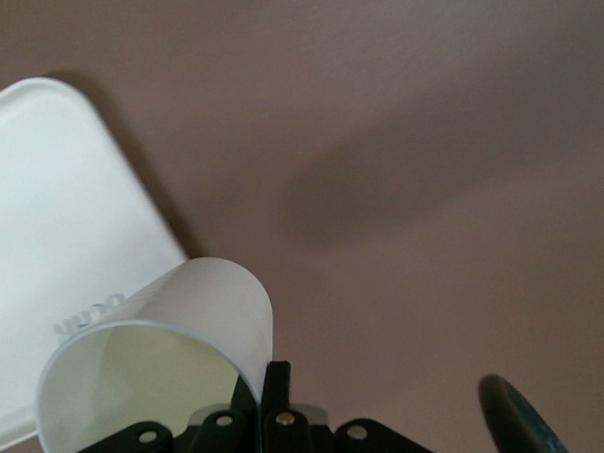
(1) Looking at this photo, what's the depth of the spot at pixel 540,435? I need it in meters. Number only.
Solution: 0.146
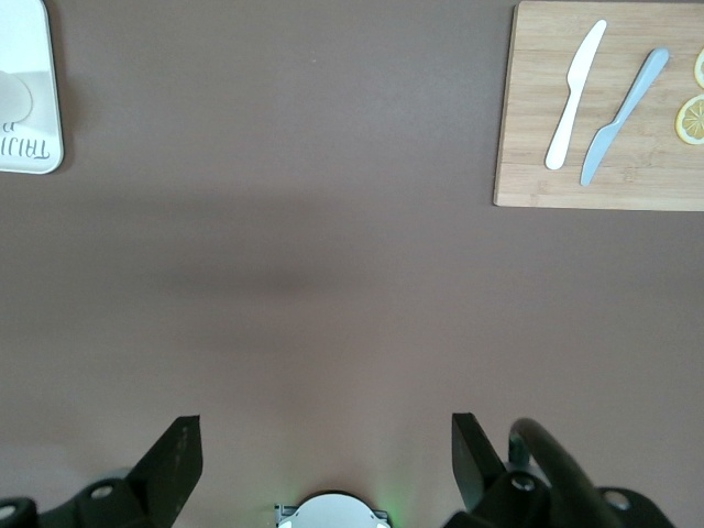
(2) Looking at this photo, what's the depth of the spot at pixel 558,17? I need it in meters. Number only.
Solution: 0.496
